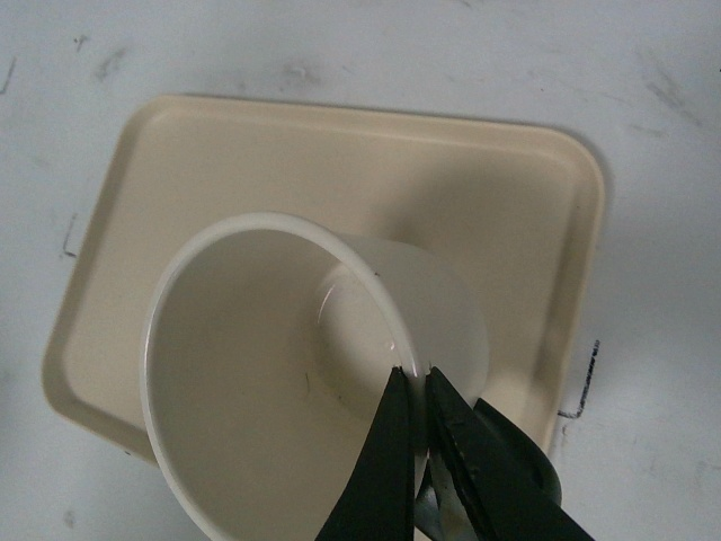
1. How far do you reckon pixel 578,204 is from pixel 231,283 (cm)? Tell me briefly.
The direct distance between pixel 578,204 and pixel 231,283 works out to 15.9 cm.
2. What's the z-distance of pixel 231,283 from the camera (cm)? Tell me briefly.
Seen from the camera, pixel 231,283 lies at a depth of 14.1 cm.
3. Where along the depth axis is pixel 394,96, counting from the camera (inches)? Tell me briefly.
Along the camera's viewing axis, pixel 394,96 is 10.0 in out.
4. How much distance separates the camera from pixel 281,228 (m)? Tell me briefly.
The distance between the lens and pixel 281,228 is 0.106 m.
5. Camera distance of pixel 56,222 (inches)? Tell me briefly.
The distance between the lens and pixel 56,222 is 13.1 in.
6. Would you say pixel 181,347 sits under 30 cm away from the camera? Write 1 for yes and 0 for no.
1
